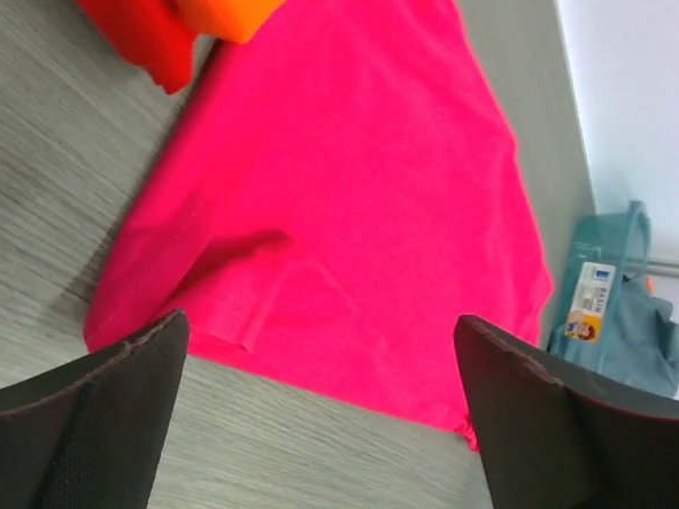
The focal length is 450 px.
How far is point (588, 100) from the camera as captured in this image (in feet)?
2.212

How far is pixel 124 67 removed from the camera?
198 millimetres

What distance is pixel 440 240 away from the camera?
413 mm

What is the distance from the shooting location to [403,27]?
331 mm

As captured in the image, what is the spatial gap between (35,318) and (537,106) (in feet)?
1.846

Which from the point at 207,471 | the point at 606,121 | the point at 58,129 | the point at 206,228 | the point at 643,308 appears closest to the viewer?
the point at 58,129

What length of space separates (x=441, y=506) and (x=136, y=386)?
51.5 centimetres

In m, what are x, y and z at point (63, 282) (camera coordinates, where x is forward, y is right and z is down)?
(0.191, -0.118, 0.012)

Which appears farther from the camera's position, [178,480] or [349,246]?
[349,246]

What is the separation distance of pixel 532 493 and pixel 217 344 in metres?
0.183

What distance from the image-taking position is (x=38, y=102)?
6.92 inches

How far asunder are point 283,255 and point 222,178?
0.194 feet

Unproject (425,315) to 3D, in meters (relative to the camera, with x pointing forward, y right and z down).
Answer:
(0.413, 0.079, 0.056)

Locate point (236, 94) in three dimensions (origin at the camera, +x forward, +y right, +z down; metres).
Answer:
(0.236, -0.054, -0.083)

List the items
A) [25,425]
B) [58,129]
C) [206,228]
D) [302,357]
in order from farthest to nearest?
[302,357], [206,228], [58,129], [25,425]

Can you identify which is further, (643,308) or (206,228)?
(643,308)

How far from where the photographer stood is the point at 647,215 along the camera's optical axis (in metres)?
0.823

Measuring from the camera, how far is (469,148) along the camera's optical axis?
42.9 centimetres

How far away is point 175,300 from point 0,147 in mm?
95

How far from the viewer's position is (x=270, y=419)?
0.293 m

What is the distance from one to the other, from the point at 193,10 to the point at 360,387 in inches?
11.43

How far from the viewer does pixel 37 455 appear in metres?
0.069

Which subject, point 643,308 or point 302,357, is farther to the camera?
point 643,308
